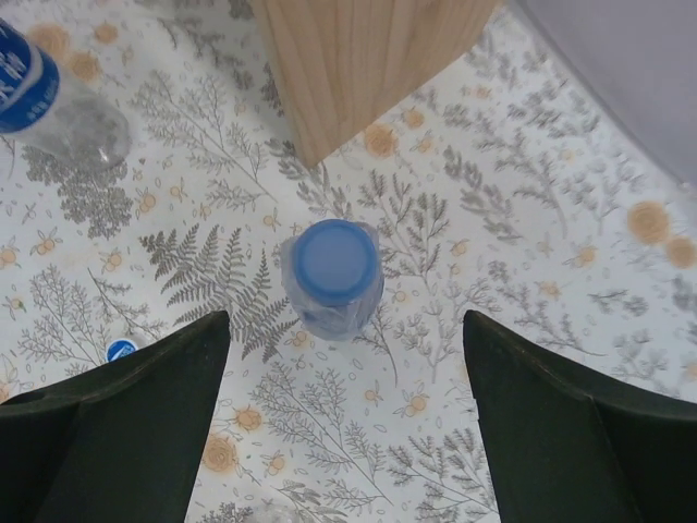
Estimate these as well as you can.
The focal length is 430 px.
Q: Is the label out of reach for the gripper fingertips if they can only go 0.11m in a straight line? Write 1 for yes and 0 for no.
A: 1
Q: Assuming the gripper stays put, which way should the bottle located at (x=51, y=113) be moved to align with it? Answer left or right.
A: right
